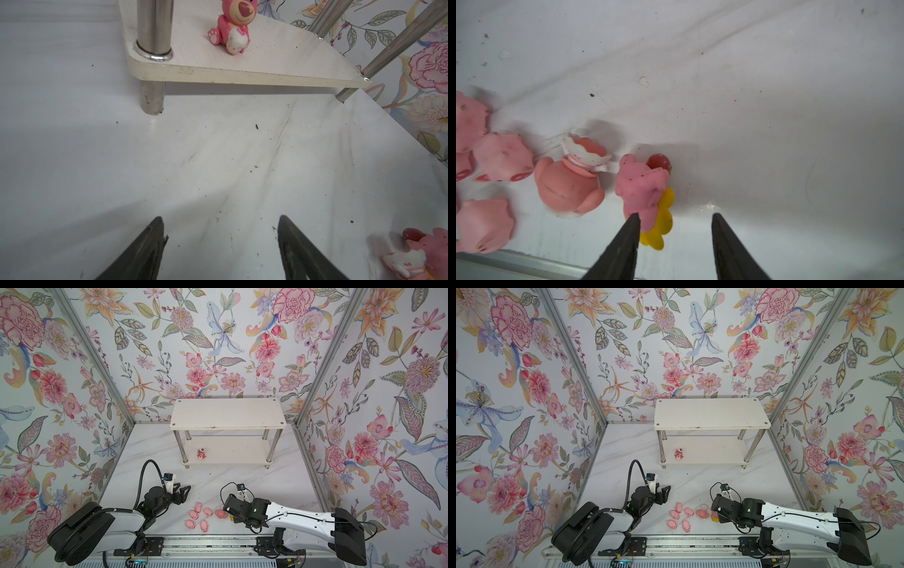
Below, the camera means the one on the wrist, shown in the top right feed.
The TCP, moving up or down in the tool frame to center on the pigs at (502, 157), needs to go 1.4 centimeters up.
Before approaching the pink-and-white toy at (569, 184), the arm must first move 7.7 centimeters left and 0.2 centimeters up.
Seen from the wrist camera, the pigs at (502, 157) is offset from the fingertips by 13.6 centimeters left.
